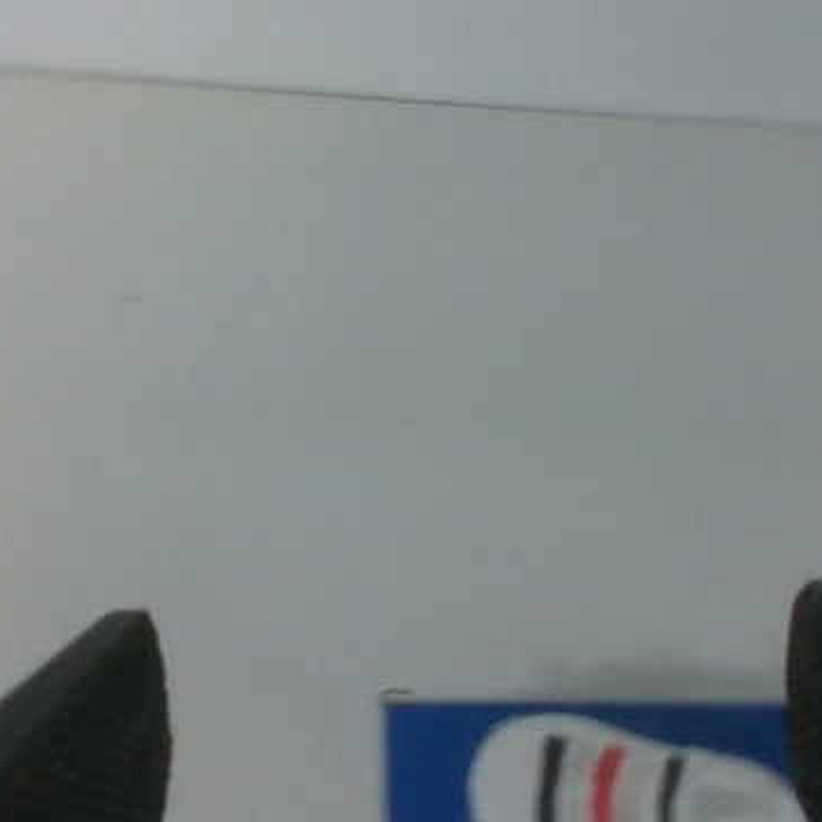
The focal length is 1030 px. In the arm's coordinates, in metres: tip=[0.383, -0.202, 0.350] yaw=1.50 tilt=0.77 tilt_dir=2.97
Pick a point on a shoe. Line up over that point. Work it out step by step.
Shoe: at (638, 779)
Spot straight below the gripper: (407, 785)
Offset right in the image ~ 0.089 m
Offset up in the image ~ -0.002 m
Image right, in the arm's axes = (cos(yaw), sin(yaw)) = (cos(1.50), sin(1.50)) = (0.071, 0.997)
Image up, in the arm's axes = (-sin(yaw), cos(yaw)) = (-0.997, 0.071)
Move = offset right * image right + offset up * image up = 0.089 * (0.071, 0.997) + (-0.002) * (-0.997, 0.071) = (0.008, 0.089) m
Goal = tip + move = (0.383, -0.202) + (0.008, 0.089) = (0.391, -0.113) m
Length of the move = sqrt(0.008**2 + 0.089**2) = 0.089 m
Already lined up (within 0.02 m)? 0.089 >= 0.02, so no
